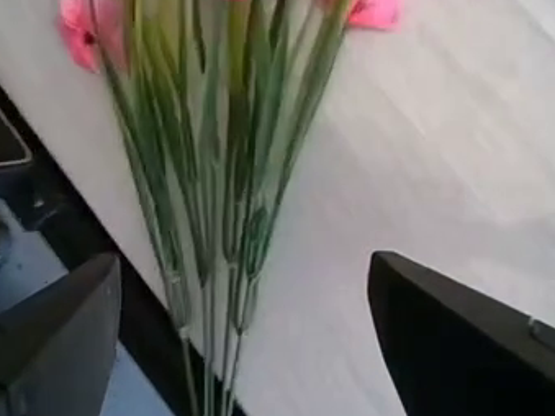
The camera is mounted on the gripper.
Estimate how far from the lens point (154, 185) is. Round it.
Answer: About 0.22 meters
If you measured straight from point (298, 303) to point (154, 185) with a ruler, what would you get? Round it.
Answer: About 0.08 meters
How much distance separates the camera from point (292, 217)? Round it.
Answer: About 0.22 meters
